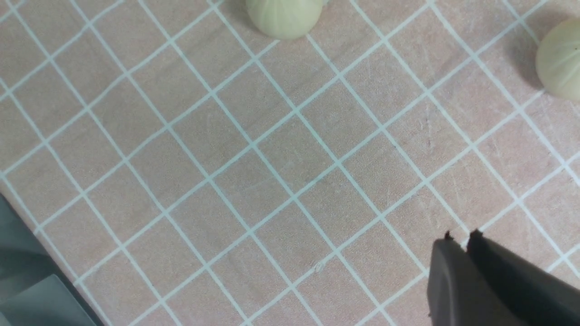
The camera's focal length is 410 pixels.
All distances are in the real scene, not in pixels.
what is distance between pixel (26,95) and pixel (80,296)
About 15.7 cm, straight-line.

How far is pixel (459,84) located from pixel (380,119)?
I get 6.1 cm.

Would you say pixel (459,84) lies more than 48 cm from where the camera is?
no

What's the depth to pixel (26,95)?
Estimated at 31.3 cm.

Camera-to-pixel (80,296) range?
30.4 cm, roughly.

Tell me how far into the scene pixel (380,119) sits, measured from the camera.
It's 29.9 cm away.

